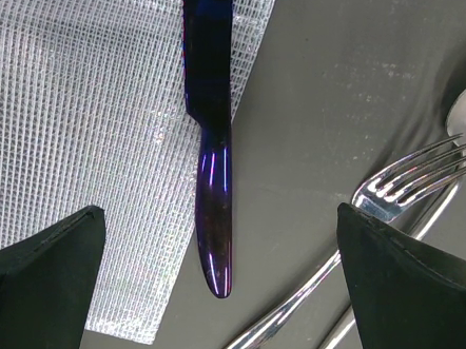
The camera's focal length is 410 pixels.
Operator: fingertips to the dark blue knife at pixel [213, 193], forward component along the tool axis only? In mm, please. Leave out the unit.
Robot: 30
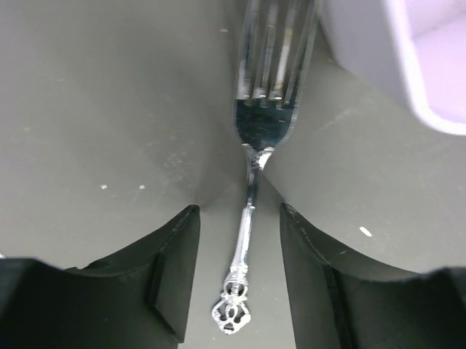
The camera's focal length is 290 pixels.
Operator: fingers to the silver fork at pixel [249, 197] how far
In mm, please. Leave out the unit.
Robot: 10
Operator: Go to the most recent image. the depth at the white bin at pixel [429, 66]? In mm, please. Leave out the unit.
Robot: 108
